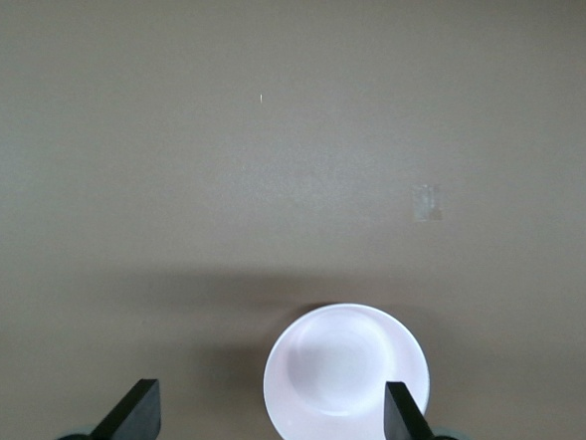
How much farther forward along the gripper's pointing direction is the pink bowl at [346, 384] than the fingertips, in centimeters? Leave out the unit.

14.9

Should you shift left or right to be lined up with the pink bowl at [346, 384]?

right

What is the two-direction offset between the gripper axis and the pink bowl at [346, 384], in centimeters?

right 5.1; down 6.8

